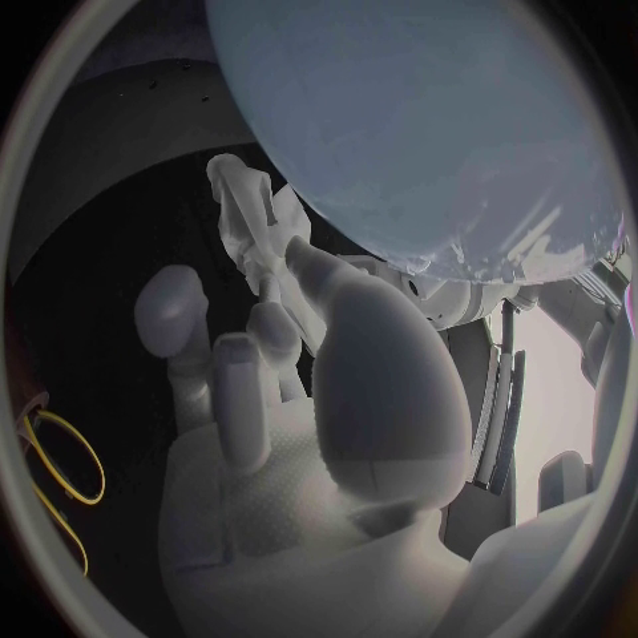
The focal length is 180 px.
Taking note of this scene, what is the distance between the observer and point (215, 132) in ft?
0.537

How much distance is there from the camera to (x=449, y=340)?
1.542 metres
